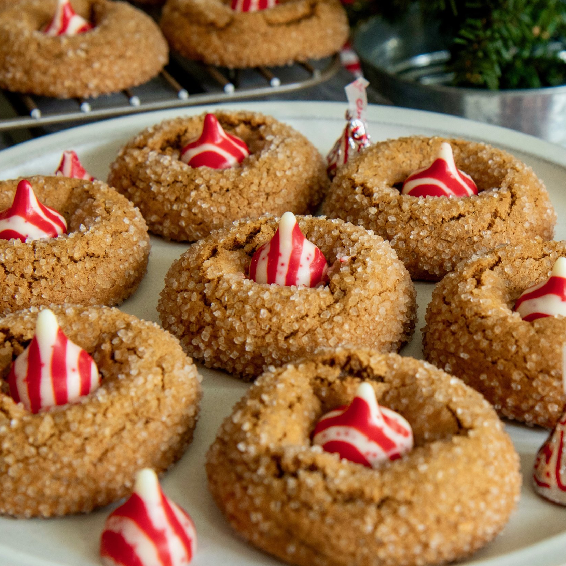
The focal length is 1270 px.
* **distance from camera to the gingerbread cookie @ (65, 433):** 25.4 centimetres.
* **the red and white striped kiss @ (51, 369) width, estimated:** 2.0 centimetres.
